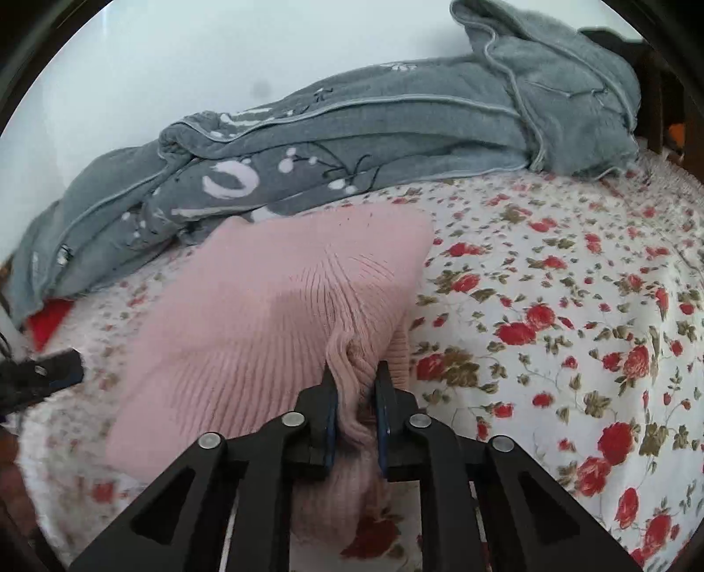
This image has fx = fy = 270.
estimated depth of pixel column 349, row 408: 9.3 centimeters
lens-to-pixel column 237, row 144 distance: 34.4 centimeters
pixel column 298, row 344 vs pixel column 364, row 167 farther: pixel column 364, row 167
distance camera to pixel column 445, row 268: 20.3 centimeters
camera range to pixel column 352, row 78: 43.6 centimeters
